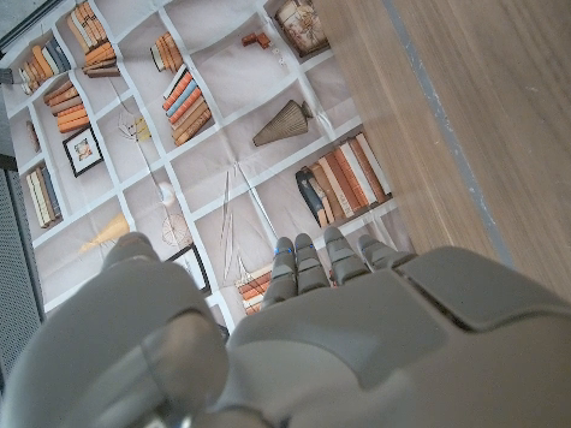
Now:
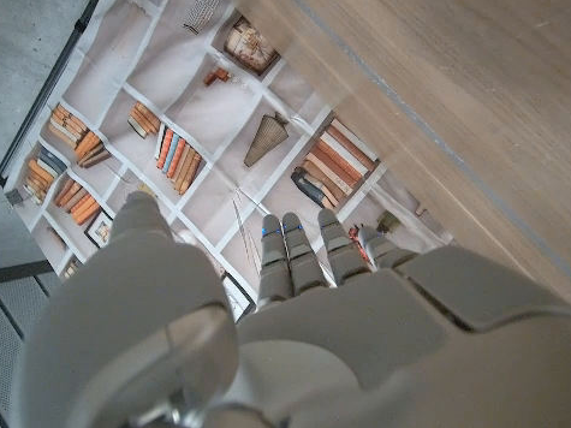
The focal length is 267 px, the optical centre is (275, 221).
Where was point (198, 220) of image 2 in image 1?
[185, 179]
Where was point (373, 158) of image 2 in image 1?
[386, 190]
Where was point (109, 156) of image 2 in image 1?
[118, 75]
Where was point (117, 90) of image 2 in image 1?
[151, 12]
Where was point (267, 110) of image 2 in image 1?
[296, 95]
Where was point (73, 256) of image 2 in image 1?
[42, 162]
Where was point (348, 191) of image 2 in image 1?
[348, 213]
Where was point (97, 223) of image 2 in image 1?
[80, 138]
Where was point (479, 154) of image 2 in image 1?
[521, 220]
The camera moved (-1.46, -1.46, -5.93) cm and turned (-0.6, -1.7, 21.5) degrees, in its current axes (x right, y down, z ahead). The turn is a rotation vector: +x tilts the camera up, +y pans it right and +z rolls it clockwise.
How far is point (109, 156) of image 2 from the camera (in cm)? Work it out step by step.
In image 1: (118, 75)
Lens distortion: small, but non-square pixels can throw off triangulation
Depth by eye ≈ 75.5 cm
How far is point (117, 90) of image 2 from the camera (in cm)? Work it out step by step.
In image 1: (151, 12)
Lens distortion: small, but non-square pixels can throw off triangulation
Depth by eye ≈ 75.7 cm
